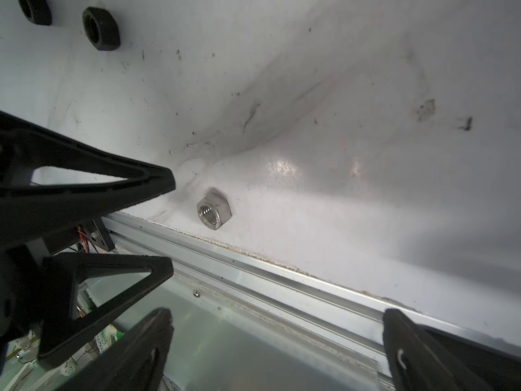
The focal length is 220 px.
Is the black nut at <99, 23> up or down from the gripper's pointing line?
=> Up.
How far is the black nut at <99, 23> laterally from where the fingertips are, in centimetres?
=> Left by 12.0 cm.
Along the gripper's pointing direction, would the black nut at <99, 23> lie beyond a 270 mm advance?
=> No.
